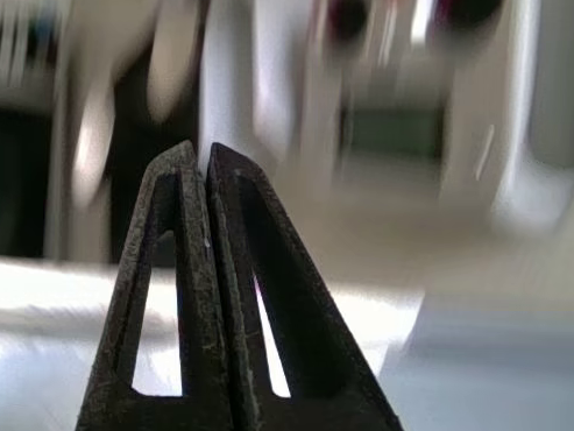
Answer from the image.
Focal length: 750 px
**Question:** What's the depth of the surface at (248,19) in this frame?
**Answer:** Estimated at 54.5 centimetres.

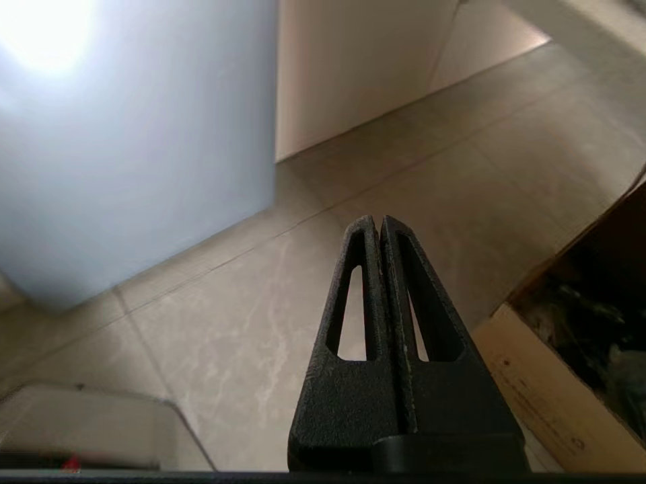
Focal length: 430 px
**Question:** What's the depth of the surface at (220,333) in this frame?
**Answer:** Estimated at 101.7 centimetres.

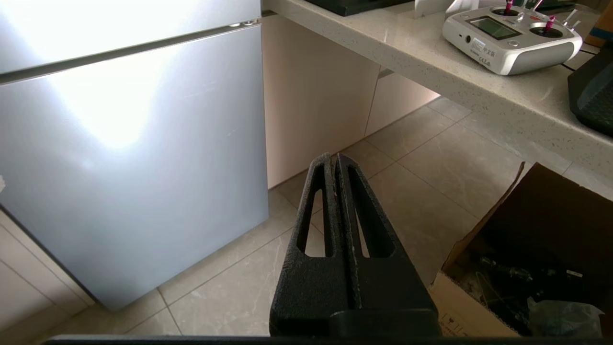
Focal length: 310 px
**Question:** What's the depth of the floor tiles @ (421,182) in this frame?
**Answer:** Estimated at 137.4 centimetres.

